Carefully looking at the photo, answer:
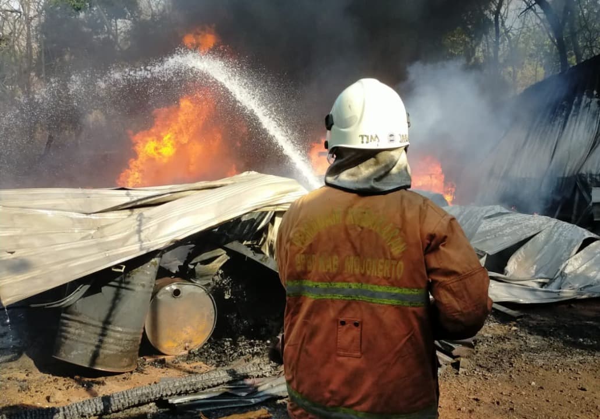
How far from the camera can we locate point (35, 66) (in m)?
20.6

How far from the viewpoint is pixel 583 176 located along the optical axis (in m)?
9.56

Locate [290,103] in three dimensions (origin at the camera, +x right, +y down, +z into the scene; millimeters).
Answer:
(-367, -3936, 18375)

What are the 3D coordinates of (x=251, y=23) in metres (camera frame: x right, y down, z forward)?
(-1.72, -6.54, 17.45)

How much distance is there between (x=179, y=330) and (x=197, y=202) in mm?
1343

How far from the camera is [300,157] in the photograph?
18562 millimetres

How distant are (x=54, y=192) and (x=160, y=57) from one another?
14249mm

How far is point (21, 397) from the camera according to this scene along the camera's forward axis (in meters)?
4.24

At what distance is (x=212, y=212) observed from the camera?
5.01m

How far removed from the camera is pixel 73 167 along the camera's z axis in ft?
57.8

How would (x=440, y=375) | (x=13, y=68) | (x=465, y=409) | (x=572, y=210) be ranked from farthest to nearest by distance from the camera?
(x=13, y=68)
(x=572, y=210)
(x=440, y=375)
(x=465, y=409)

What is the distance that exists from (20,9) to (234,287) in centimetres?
2115

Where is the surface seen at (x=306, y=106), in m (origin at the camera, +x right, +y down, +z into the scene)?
(0.24, -3.79, 18.30)

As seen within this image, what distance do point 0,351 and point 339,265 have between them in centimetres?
507

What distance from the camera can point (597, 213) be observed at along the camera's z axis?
8945 millimetres

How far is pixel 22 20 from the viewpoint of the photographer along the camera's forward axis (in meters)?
21.4

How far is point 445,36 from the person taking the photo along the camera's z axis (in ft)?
58.8

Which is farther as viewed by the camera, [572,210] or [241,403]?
[572,210]

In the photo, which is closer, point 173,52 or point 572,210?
point 572,210

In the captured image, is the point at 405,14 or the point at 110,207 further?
the point at 405,14

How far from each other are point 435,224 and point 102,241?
3.81m

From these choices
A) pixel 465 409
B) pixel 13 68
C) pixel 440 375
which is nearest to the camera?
pixel 465 409

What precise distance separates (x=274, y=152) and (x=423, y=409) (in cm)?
1682
